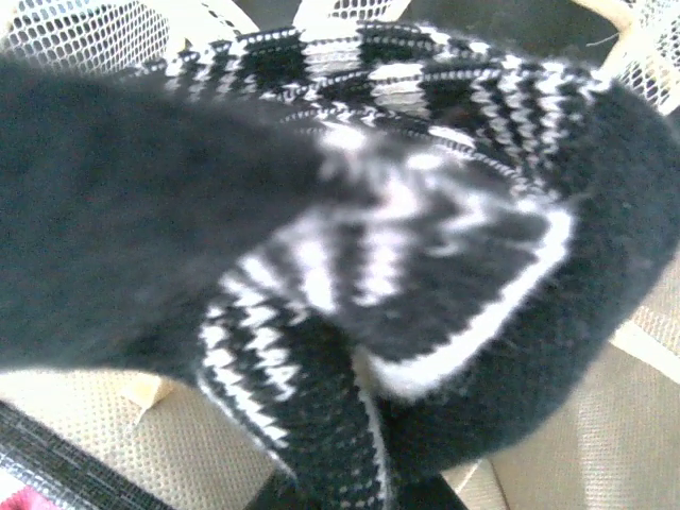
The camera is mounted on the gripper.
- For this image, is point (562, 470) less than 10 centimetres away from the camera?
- no
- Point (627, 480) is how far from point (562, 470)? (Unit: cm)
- 2.6 centimetres or so.
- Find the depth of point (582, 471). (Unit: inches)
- Looks like 7.1 inches.
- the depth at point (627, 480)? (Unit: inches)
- Roughly 6.9 inches.
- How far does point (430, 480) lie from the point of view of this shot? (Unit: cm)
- Estimated at 5.7 centimetres.
